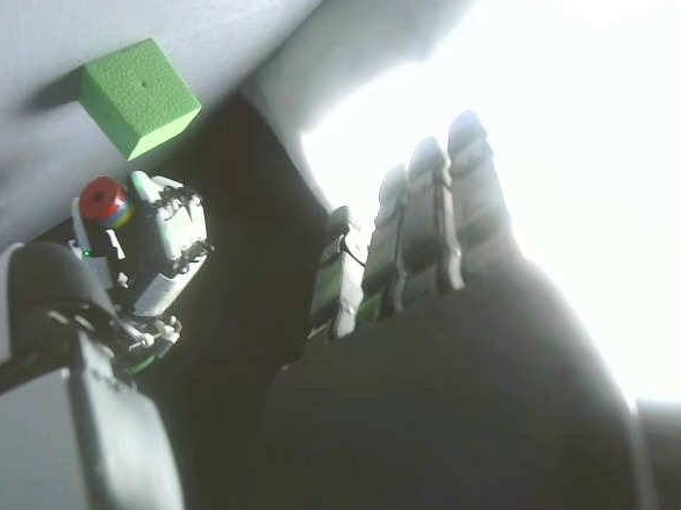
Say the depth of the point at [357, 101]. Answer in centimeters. roughly 66.3cm
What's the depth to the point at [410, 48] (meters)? roughly 0.588m
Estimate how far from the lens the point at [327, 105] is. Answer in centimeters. roughly 68.8cm
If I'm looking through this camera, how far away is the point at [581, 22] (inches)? roughly 19.2in
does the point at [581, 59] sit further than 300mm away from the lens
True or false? true
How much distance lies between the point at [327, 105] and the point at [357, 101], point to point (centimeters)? roughly 5.8cm
